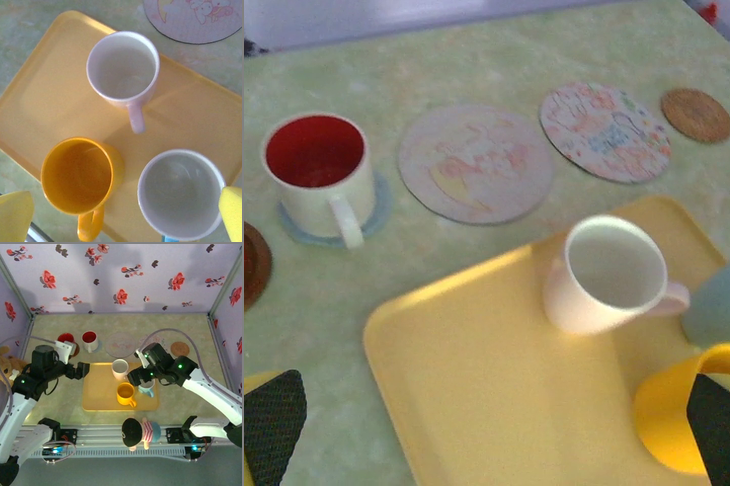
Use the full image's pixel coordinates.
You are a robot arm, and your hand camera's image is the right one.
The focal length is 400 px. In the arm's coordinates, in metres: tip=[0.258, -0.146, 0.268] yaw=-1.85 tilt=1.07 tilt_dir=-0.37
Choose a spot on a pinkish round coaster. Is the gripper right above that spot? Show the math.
Pinkish round coaster: at (475, 162)
Spot straight below the gripper: (441, 449)
Error right in the picture ≈ 0.015 m
Error up in the picture ≈ 0.296 m
Picture right, in the arm's axes = (cos(yaw), sin(yaw)) = (cos(-1.85), sin(-1.85)) = (-0.276, -0.961)
Picture up, in the arm's axes = (-sin(yaw), cos(yaw)) = (0.961, -0.276)
Move = error right · picture right + error up · picture up = 0.015 · (-0.276, -0.961) + 0.296 · (0.961, -0.276) = (0.280, -0.096) m
Goal = tip + move = (0.258, -0.146) + (0.280, -0.096) = (0.538, -0.242) m
Length of the move = √(0.280² + (-0.096)²) = 0.296 m
Lined up (within 0.02 m)? 0.296 ≥ 0.02, so no
